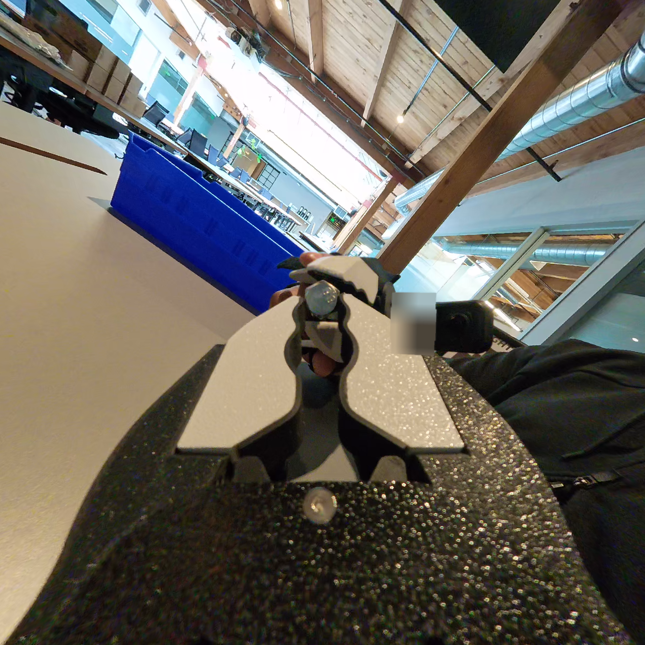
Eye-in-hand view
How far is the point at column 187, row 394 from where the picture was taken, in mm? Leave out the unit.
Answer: 76
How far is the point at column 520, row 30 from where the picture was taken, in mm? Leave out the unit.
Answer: 1597
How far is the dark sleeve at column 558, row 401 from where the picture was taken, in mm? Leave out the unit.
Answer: 320
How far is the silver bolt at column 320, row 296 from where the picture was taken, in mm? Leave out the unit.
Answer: 131
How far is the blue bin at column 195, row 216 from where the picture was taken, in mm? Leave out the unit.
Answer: 380
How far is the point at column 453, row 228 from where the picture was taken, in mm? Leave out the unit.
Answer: 4617
